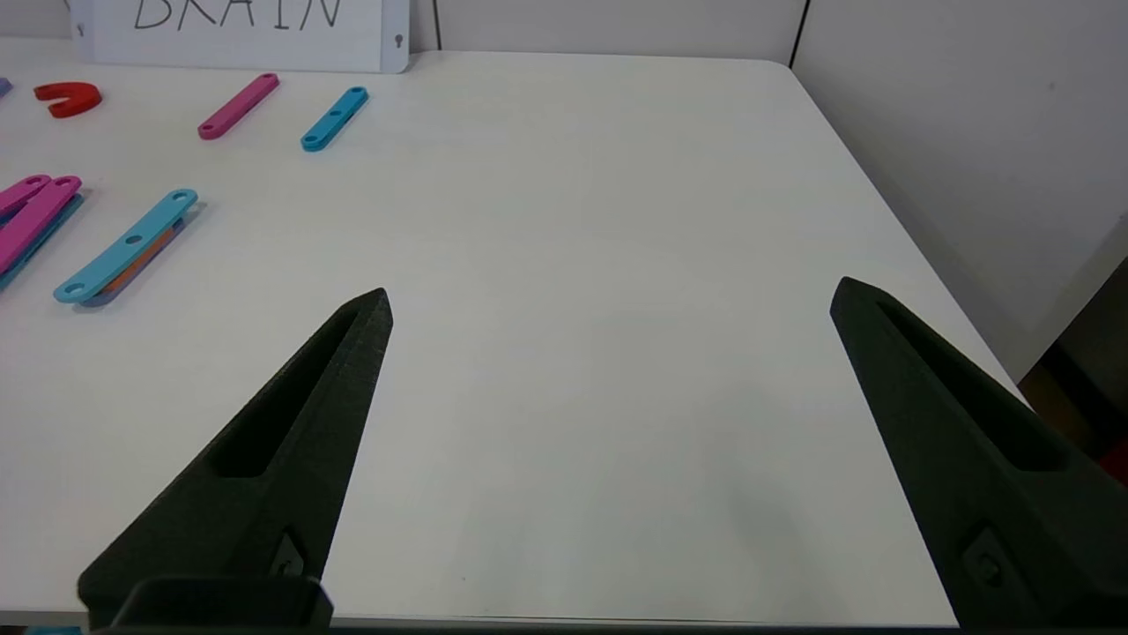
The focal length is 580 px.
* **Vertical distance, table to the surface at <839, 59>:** 0.025 metres
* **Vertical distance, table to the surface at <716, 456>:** 0.000 metres
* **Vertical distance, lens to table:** 0.217 metres
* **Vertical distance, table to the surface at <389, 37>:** 0.032 metres
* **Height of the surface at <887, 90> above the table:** 0.025 metres
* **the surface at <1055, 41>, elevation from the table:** 0.106 metres
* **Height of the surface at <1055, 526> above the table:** 0.152 metres
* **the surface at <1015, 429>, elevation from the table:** 0.148 metres
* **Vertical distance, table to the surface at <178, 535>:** 0.149 metres
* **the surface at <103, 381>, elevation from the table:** 0.000 metres
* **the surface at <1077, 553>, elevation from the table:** 0.152 metres
